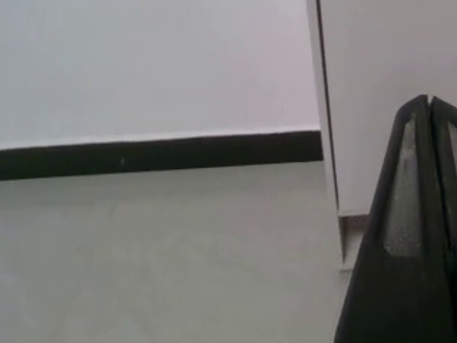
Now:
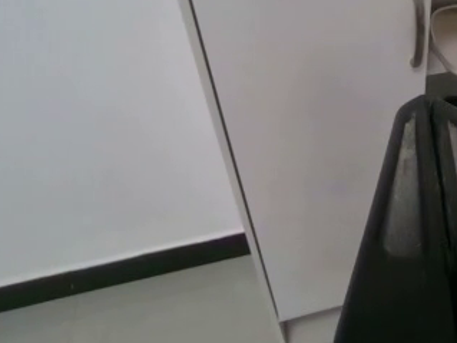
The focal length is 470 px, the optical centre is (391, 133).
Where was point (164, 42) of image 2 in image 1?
out of view
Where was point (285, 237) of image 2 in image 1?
[370, 75]
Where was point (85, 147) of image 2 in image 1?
out of view
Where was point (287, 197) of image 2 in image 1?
[381, 3]
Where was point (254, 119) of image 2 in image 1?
out of view
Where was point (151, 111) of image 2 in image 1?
out of view
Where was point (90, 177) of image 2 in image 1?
[153, 21]
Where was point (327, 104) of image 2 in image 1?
out of view
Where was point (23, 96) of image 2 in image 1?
out of view
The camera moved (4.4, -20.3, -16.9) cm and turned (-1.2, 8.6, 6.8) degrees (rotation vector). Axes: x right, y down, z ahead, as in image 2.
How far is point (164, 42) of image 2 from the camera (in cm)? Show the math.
Match in image 1: out of view, so can't triangulate
Depth by eye ≈ 68.8 cm
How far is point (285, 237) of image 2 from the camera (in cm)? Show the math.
Match in image 1: (370, 75)
Lens distortion: small
Without the rotation = (370, 75) rotated by (1.2, -8.6, -6.8) degrees = (291, 71)
Shift in y = 71 - 237 = -166 px
Pixels from centre = 71 - 133 = -62 px
Depth = (focal length · move down - pixels from centre · move ahead) / shift = (470 · (-20.3) - (-62) · (-16.9)) / (-166) = (-9541 - 1047.8) / (-166) = -10588.8 / (-166) = 63.8 cm
